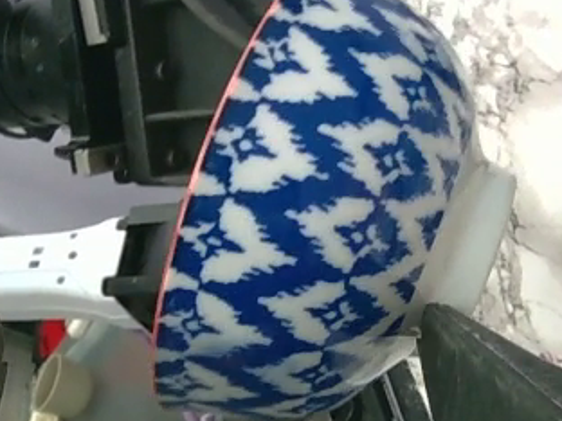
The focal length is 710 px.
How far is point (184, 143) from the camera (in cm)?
24.7
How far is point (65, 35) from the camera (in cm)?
23.9
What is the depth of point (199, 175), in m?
0.129
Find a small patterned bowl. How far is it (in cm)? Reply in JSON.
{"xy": [339, 152], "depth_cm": 13.0}
